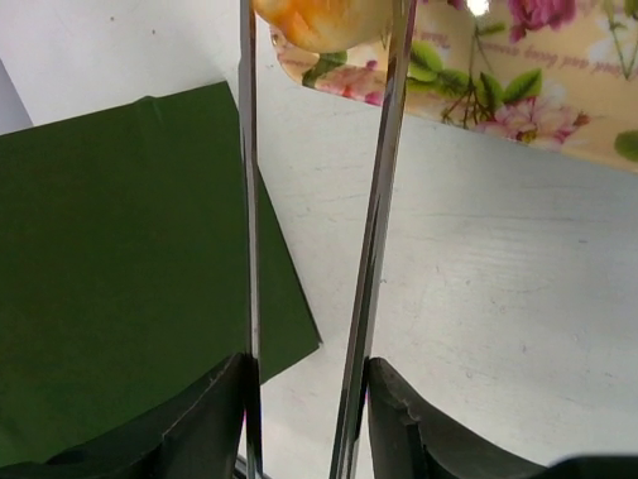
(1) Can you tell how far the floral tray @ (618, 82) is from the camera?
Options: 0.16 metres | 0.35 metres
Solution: 0.16 metres
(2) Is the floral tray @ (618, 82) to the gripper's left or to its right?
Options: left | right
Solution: right
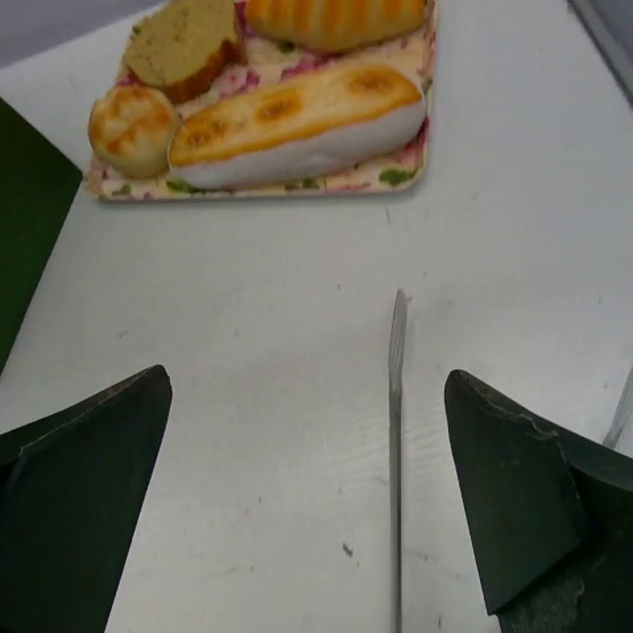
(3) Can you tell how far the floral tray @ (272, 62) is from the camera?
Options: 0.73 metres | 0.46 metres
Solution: 0.46 metres
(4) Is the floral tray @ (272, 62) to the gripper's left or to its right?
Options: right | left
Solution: left
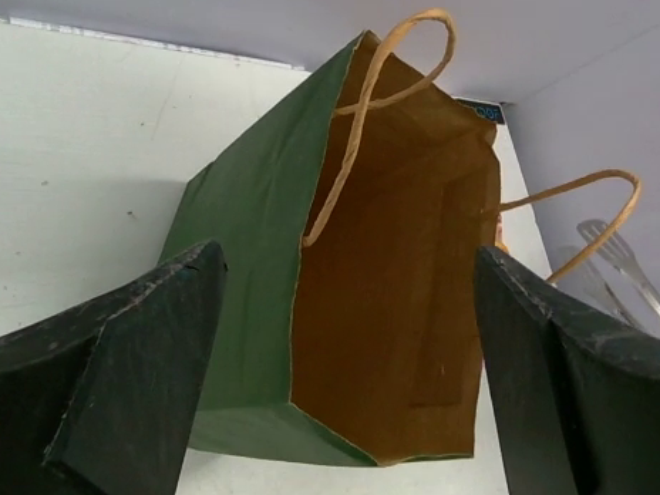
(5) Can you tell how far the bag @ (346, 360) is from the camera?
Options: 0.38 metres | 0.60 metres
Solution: 0.38 metres
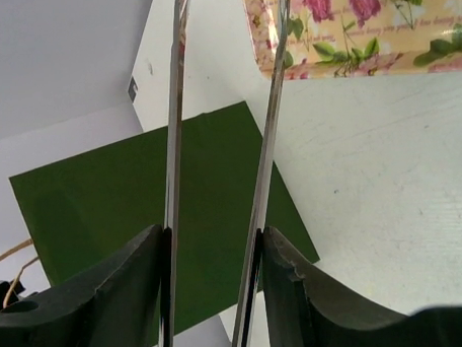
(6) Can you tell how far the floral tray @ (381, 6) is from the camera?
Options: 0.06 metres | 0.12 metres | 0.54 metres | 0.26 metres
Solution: 0.26 metres
